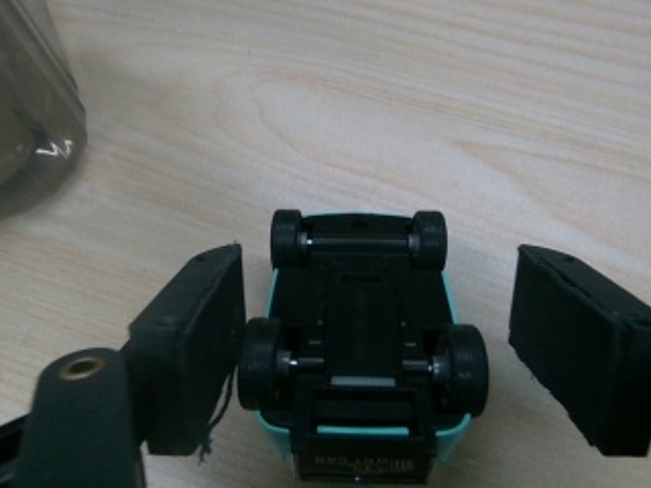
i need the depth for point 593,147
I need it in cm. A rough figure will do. Approximately 14 centimetres.
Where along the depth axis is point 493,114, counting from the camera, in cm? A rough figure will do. Approximately 14 centimetres.
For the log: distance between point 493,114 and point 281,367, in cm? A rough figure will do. Approximately 12 centimetres.
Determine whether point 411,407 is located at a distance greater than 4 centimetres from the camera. Yes.
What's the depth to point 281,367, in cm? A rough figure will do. Approximately 7 centimetres.
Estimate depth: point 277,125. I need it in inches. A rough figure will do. Approximately 6 inches.
